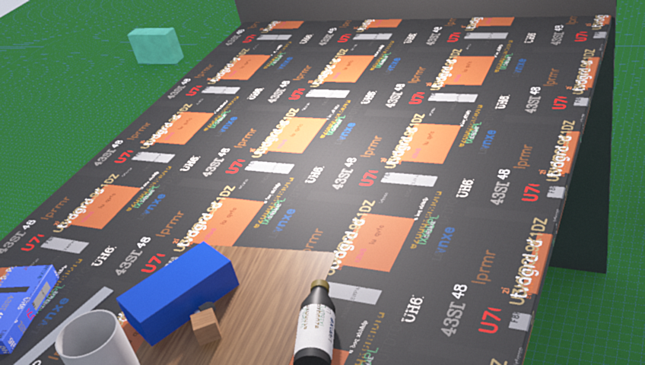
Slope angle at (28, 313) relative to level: 90 degrees
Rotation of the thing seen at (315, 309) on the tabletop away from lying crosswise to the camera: 86 degrees
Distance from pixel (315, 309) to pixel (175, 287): 25.1 cm
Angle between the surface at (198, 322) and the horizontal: 0 degrees
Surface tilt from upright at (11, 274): 90 degrees
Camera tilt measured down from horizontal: 34 degrees
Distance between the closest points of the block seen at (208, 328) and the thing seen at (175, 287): 3.1 cm
